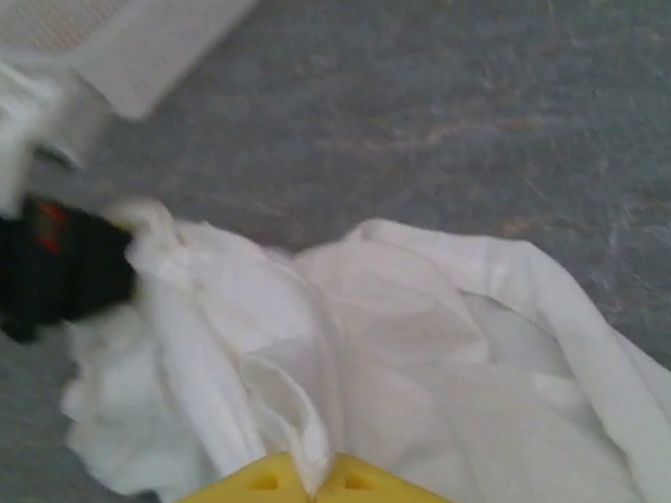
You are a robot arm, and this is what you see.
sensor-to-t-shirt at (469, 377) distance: 31.2 cm.
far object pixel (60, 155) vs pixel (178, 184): Pixel (178, 184).
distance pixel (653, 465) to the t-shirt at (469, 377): 9.5 cm.
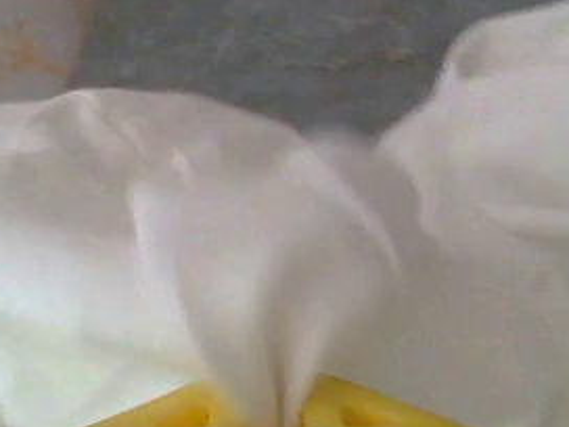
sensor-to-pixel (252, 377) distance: 8.6 cm.
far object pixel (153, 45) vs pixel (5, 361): Pixel (153, 45).
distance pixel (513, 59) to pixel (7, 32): 55.8 cm.
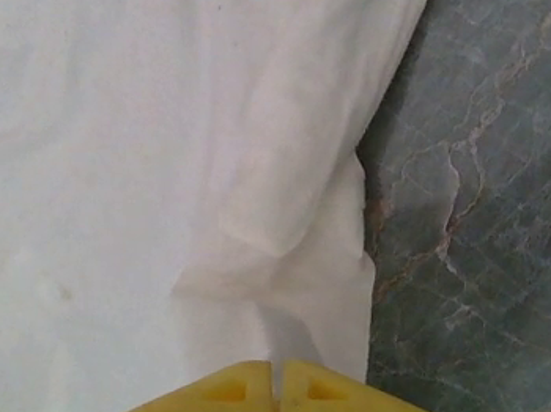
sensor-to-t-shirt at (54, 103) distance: 30.1 cm.
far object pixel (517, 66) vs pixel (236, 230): Pixel (236, 230).
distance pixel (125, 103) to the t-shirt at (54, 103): 4.7 cm.
